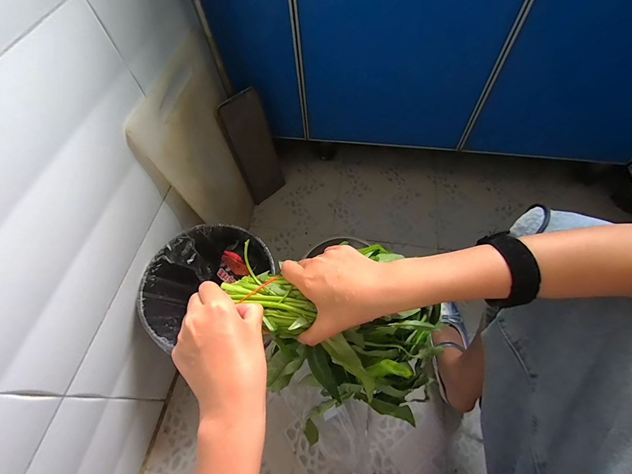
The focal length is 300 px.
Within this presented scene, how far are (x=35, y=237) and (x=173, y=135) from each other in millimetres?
289

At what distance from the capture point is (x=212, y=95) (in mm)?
693

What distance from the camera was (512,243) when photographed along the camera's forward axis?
258mm

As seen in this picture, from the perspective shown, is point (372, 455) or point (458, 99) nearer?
point (372, 455)

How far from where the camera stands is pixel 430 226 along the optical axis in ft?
2.94

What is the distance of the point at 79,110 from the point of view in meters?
0.41

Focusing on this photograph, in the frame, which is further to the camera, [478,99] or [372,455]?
[478,99]

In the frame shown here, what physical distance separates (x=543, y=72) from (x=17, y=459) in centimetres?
106.6

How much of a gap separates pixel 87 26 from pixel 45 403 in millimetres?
505

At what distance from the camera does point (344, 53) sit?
2.642 ft

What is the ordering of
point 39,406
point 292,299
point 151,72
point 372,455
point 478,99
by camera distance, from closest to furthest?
point 292,299
point 39,406
point 151,72
point 372,455
point 478,99

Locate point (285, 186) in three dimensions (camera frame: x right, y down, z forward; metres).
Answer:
(-0.100, -0.166, 0.983)

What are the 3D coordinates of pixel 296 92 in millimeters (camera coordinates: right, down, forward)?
(-50, -370, 771)

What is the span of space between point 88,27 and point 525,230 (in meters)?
0.61

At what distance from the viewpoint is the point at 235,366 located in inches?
9.58

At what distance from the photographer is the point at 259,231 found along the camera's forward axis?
2.948ft

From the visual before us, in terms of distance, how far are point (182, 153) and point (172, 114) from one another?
73 mm

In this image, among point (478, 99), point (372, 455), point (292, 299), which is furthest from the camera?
point (478, 99)

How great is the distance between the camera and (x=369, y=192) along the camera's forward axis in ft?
3.18

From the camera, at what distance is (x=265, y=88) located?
77.8 centimetres

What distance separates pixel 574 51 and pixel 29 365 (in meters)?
0.95

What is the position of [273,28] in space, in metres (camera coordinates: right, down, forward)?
(-0.092, -0.453, 0.652)

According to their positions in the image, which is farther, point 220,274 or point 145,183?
point 220,274
